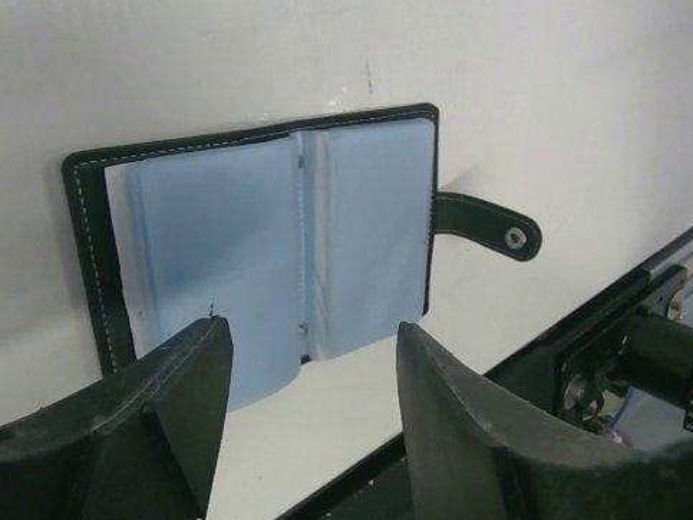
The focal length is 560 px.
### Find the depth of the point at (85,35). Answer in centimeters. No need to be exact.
15 cm

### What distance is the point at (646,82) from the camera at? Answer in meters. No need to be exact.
0.37 m

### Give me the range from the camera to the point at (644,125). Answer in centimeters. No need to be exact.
38 cm

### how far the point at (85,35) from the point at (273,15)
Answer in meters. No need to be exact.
0.06 m

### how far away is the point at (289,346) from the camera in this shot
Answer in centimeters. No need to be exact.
22 cm

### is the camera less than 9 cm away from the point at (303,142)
Nope

